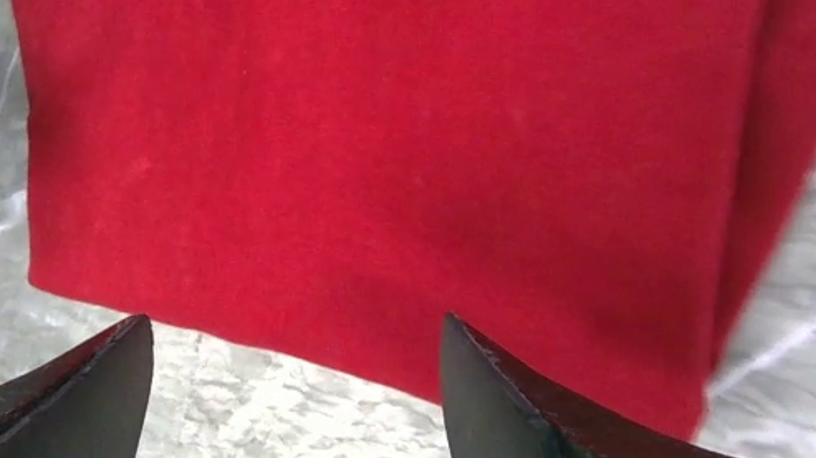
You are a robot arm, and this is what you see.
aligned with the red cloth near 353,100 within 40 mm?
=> yes
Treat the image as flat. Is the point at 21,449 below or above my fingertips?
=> below
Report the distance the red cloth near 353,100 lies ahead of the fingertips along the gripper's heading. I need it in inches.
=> 3.6 in
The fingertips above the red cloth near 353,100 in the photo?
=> no
